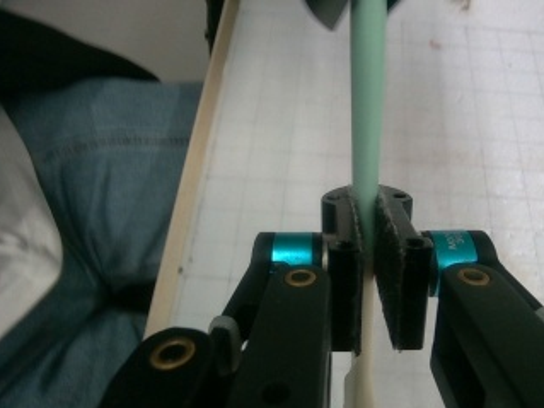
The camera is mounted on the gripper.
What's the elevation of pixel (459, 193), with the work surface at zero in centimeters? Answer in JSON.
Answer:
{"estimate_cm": 0.0}
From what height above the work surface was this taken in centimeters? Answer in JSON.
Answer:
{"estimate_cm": 19.6}
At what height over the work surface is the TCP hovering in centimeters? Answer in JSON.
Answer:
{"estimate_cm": 9.1}
